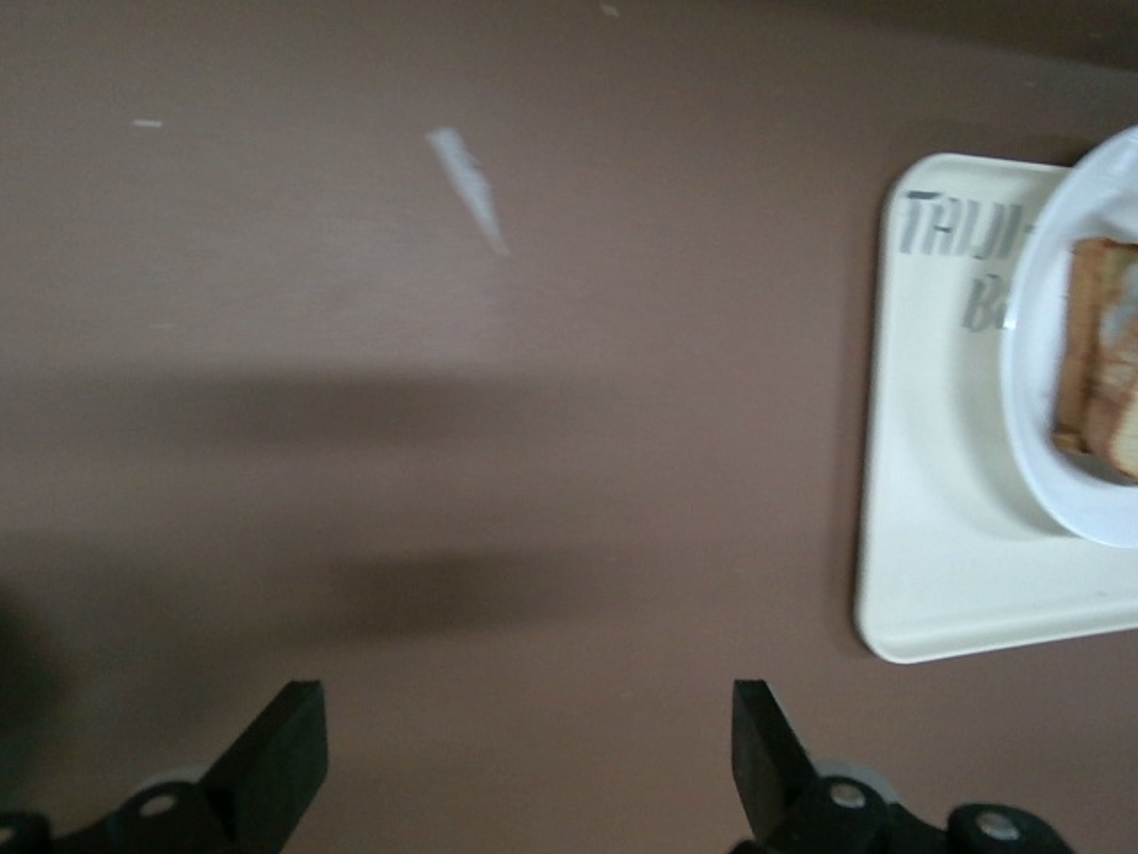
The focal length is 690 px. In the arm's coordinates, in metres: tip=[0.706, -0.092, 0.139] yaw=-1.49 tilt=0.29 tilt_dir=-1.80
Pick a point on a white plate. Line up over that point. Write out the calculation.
White plate: at (1092, 203)
Where the gripper would land: (460, 525)
Gap right in the picture: about 0.345 m
Gap up in the picture: about 0.142 m
Picture right, in the arm's axes = (cos(yaw), sin(yaw)) = (cos(-1.49), sin(-1.49)) = (0.081, -0.997)
Picture up, in the arm's axes = (-sin(yaw), cos(yaw)) = (0.997, 0.081)
Move = gap right * picture right + gap up * picture up = 0.345 * (0.081, -0.997) + 0.142 * (0.997, 0.081) = (0.170, -0.332) m
Goal = tip + move = (0.706, -0.092) + (0.170, -0.332) = (0.876, -0.424) m
Length of the move = sqrt(0.170^2 + (-0.332)^2) = 0.373 m
Lined up before moving (within 0.02 m)? 0.373 >= 0.02, so no
